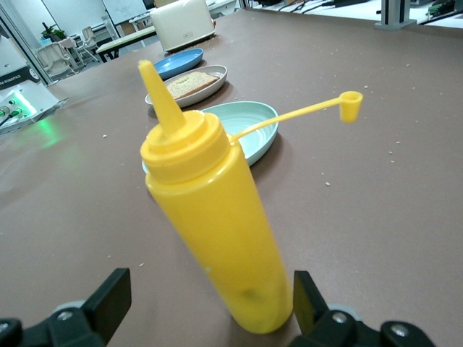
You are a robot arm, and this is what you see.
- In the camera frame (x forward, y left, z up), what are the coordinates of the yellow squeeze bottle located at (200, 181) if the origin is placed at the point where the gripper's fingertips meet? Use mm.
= (-55, 2, 57)
